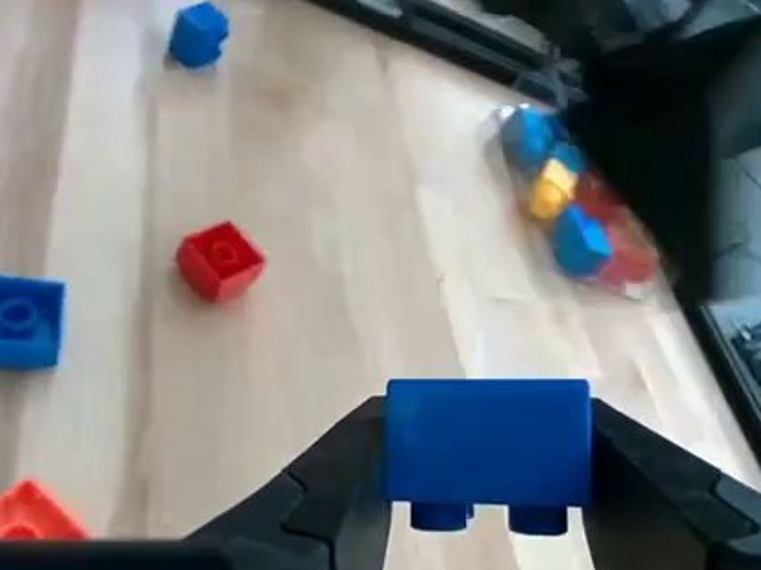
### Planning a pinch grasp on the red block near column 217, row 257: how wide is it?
about 3.8 centimetres

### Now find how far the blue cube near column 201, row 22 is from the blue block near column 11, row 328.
about 25.2 centimetres

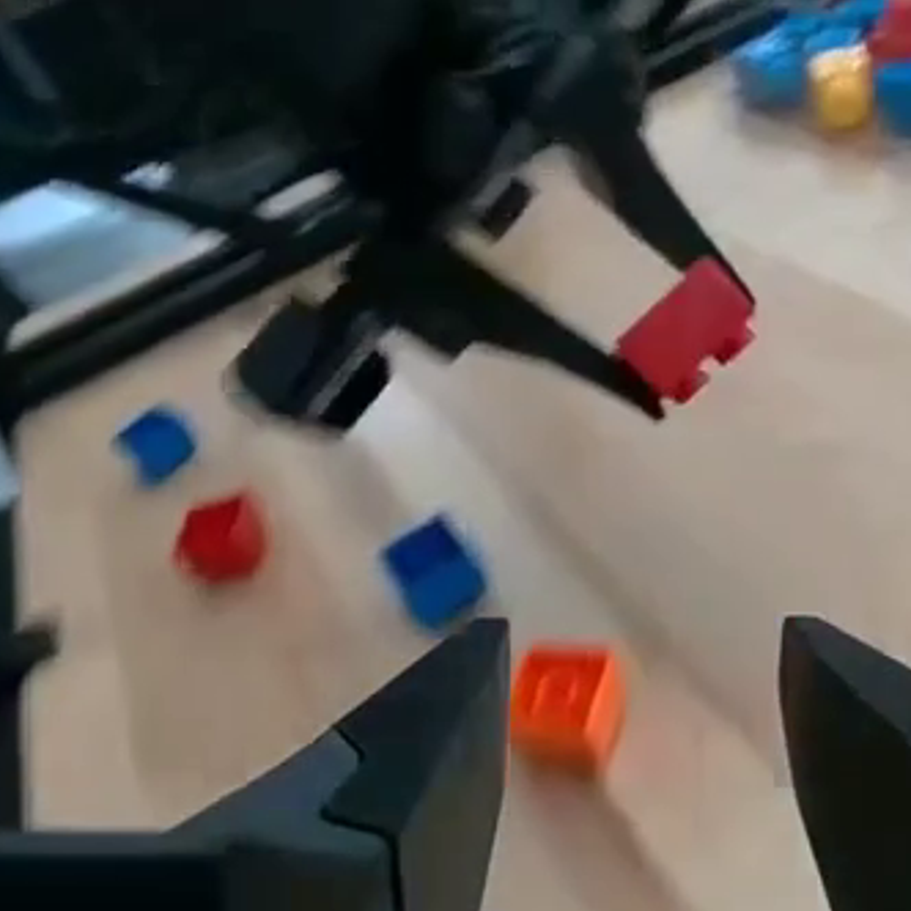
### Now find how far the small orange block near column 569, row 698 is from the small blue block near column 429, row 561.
about 9.7 centimetres

